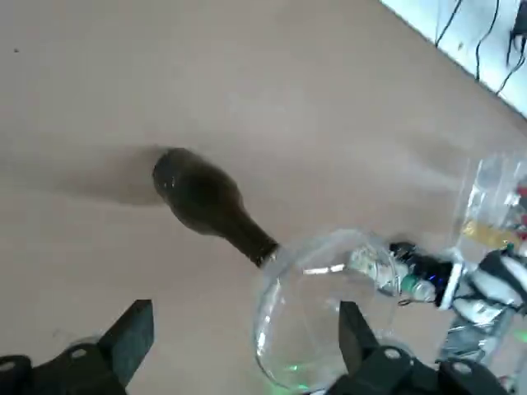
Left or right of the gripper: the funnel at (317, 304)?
Looks like right.
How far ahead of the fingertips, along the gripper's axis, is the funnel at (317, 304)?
53 millimetres ahead.
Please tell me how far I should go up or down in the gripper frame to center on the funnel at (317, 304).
Move 24 millimetres down.
